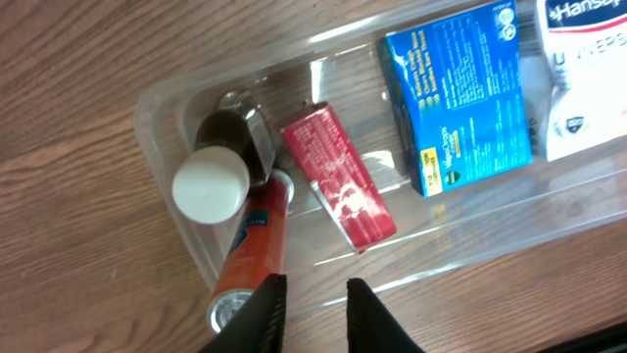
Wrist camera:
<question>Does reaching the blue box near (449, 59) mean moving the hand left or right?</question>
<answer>Right</answer>
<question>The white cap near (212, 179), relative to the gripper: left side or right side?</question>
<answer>Left</answer>
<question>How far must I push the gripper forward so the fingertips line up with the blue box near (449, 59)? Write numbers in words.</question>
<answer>Fourteen centimetres</answer>
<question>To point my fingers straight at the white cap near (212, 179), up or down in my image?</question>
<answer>Up</answer>
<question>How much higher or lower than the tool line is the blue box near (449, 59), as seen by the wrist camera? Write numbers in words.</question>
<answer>Up: five centimetres</answer>
